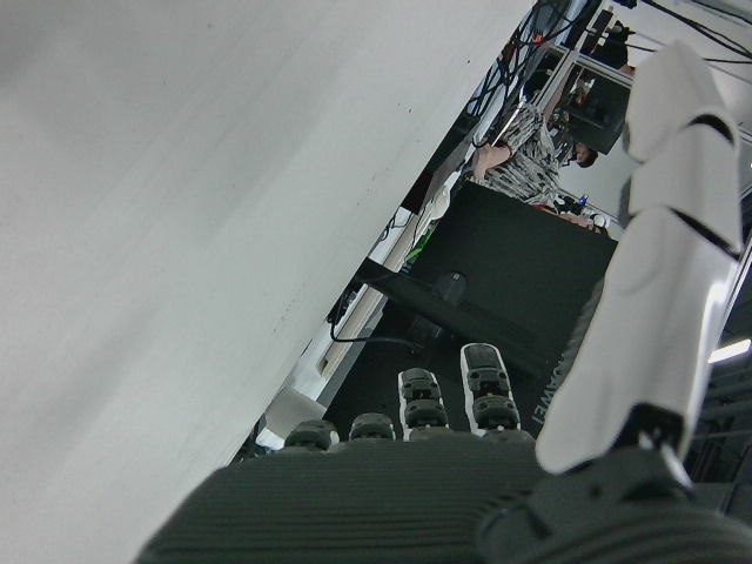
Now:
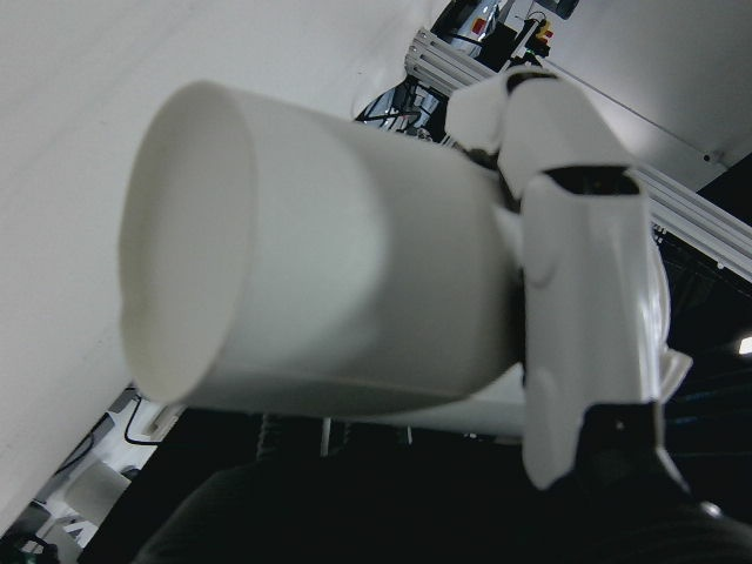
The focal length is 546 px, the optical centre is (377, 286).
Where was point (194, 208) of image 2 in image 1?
out of view
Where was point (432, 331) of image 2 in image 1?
out of view
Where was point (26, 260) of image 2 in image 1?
[373, 45]
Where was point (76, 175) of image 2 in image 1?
out of view
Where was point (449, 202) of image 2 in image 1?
out of view
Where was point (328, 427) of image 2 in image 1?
out of view
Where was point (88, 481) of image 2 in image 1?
[285, 401]
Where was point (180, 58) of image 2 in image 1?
out of view
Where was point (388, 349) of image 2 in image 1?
out of view
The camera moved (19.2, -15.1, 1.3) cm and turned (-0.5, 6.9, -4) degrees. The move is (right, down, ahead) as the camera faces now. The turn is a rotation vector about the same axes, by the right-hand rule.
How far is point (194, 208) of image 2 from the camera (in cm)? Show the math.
Same point in image 1: out of view, so can't triangulate
Depth ≈ 10.9 cm
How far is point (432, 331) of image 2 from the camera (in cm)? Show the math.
Same point in image 1: out of view, so can't triangulate
Depth ≈ 11.1 cm
